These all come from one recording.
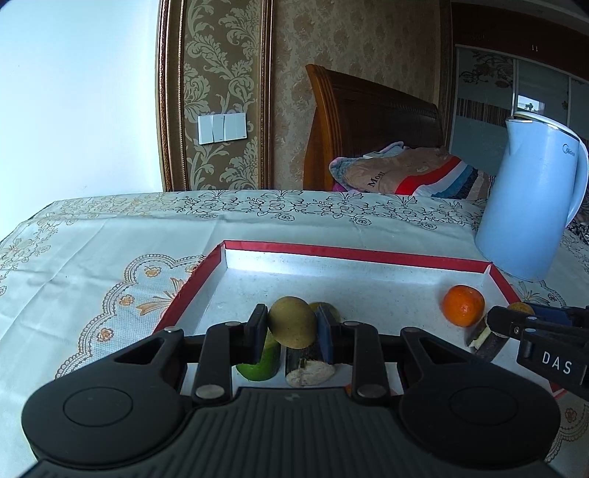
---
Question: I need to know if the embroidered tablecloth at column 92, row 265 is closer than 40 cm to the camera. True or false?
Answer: true

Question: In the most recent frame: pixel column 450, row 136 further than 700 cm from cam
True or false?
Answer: false

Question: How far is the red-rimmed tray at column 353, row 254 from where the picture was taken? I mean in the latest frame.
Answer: Maybe 28.0 cm.

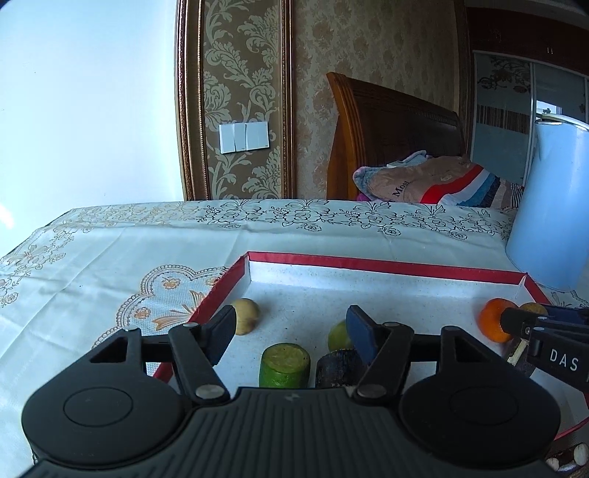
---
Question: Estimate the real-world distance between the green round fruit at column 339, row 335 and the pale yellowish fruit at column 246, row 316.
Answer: I get 7.6 cm.

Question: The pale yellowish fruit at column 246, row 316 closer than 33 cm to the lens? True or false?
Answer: true

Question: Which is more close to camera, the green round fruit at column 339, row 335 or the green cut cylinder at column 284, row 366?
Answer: The green cut cylinder is in front.

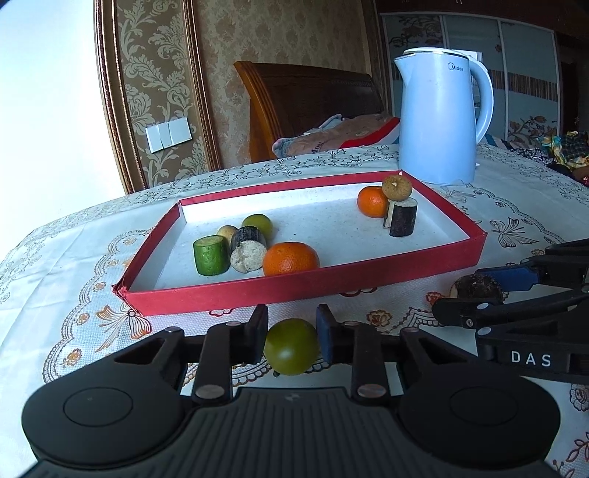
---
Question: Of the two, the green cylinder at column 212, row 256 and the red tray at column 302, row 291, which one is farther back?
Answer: It would be the green cylinder.

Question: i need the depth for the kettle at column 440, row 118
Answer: Approximately 35.3 cm.

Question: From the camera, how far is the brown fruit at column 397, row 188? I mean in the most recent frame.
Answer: Around 25.0 cm.

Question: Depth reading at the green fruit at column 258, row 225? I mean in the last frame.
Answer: Its depth is about 27.5 cm.

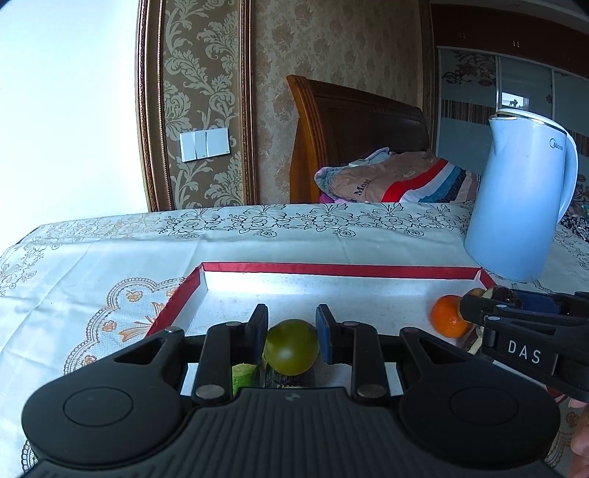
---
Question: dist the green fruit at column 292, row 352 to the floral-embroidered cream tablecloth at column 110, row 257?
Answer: Around 34.0 cm.

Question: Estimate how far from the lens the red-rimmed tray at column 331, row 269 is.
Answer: I'd estimate 27.2 cm.

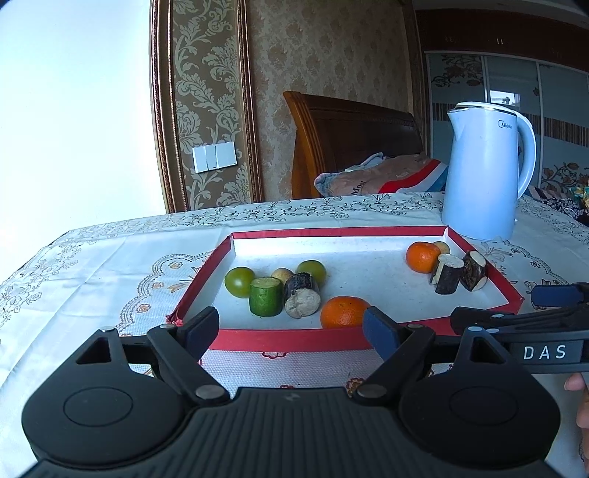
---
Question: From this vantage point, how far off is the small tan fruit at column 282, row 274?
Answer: 28.2 cm.

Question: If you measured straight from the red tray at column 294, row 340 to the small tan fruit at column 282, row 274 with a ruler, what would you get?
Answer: 9.0 cm

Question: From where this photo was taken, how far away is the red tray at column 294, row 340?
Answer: Depth: 20.4 cm.

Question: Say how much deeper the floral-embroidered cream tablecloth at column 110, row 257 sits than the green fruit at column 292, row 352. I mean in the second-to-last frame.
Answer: Something like 20.7 cm.

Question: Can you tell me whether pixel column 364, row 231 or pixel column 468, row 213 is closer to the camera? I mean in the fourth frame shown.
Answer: Going with pixel column 364, row 231.

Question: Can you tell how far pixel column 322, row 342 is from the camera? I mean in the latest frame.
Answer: Somewhere near 20.5 cm.

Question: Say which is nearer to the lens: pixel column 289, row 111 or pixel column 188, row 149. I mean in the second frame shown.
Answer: Pixel column 188, row 149.

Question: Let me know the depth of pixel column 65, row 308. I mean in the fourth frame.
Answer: It's roughly 23.9 cm from the lens.

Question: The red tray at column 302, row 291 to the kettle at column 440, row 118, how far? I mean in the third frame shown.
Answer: I get 35.6 cm.

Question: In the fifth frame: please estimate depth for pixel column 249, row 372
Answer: Roughly 19.8 cm.

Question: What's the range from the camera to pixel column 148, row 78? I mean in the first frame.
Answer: Its depth is about 57.7 cm.

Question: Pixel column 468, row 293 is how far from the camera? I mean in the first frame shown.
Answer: Estimated at 21.5 cm.

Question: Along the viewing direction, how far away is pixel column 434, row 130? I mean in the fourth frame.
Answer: Depth: 269.6 cm.

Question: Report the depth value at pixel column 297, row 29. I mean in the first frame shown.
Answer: I'd say 86.5 cm.

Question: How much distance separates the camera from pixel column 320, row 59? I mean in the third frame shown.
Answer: Roughly 156.8 cm.

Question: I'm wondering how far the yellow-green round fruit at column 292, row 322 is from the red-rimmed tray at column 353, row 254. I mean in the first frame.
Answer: It comes to 16.1 cm.

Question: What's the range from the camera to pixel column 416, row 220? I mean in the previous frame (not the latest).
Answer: The depth is 47.6 cm.

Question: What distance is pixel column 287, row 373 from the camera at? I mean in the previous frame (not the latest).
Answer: I'd say 14.2 cm.

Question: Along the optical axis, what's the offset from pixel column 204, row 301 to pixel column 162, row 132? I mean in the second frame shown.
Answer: by 45.4 cm

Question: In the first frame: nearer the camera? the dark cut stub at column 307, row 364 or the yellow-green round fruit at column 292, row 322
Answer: The yellow-green round fruit, it seems.

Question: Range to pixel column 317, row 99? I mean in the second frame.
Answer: Somewhere near 99.2 cm.

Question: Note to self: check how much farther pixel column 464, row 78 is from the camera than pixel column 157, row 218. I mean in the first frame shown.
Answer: Around 204.4 cm deeper.

